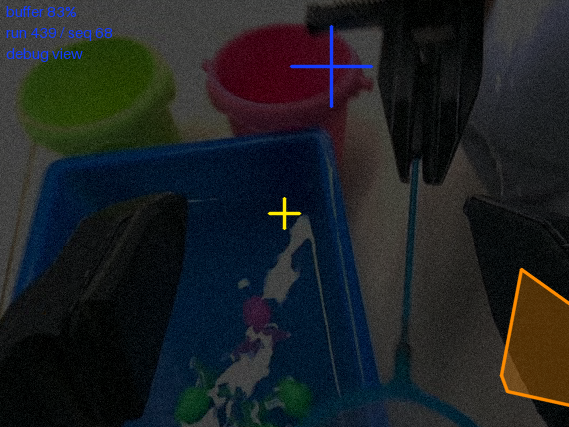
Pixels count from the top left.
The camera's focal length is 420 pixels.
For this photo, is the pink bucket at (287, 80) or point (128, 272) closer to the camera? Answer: point (128, 272)
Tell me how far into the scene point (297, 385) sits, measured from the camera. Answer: 25cm
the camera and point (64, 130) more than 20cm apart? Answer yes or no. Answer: yes
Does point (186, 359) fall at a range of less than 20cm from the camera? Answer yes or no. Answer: no
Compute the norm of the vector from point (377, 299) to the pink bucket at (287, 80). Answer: 19cm
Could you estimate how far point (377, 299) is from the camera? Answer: 29cm
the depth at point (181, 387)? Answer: 26cm
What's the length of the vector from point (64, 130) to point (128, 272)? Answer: 26cm
